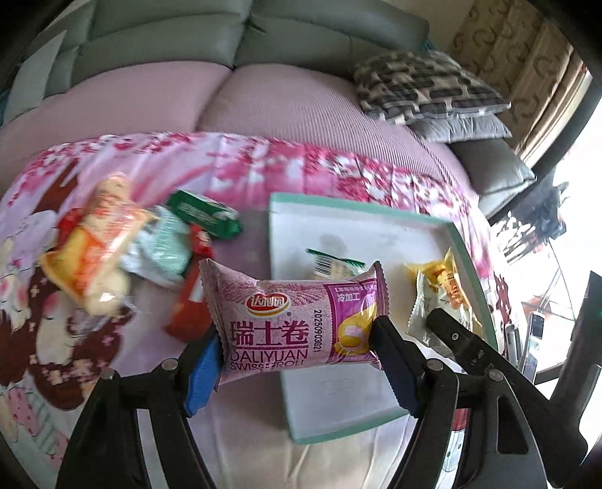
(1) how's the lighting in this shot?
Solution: it's mostly soft indoor light, with a very bright, washed-out patch at the right edge.
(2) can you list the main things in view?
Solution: snack packets, a white tray with a green rim, a patterned cloth, a sofa, cushions, a curtain and black gripper parts
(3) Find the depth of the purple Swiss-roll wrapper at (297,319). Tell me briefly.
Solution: I'd say 9.6 centimetres.
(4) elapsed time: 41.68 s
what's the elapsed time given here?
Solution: 41.68 s
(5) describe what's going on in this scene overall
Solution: a black gripper is holding up a packaged snack over a surface covered with a patterned cloth. there's a pale tray with a couple of packets in it, and more packets piled to the left. a sofa with cushions sits in the background.
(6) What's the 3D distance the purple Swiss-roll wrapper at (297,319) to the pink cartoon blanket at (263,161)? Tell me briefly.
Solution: Around 26.2 centimetres, point to point.
